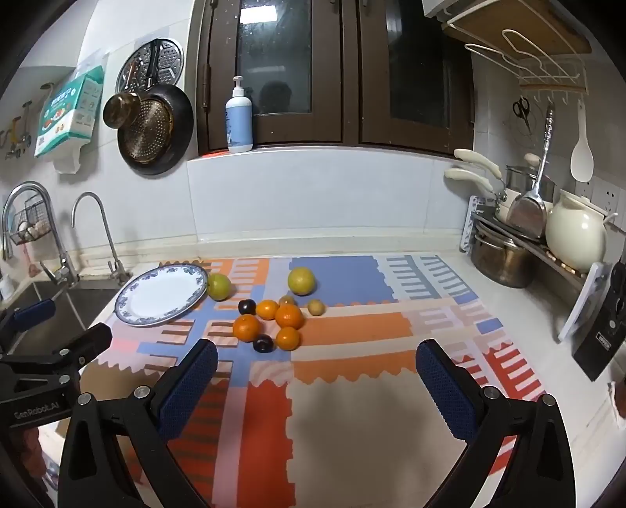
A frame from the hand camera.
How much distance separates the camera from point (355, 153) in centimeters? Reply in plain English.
Point (355, 153) sits about 48.5 centimetres away.
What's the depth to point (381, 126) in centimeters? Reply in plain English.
Estimated at 51.1 centimetres.
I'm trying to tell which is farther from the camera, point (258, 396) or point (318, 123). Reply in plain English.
Point (318, 123) is deeper.
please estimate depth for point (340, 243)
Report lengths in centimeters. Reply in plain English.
That's 57.4 centimetres.
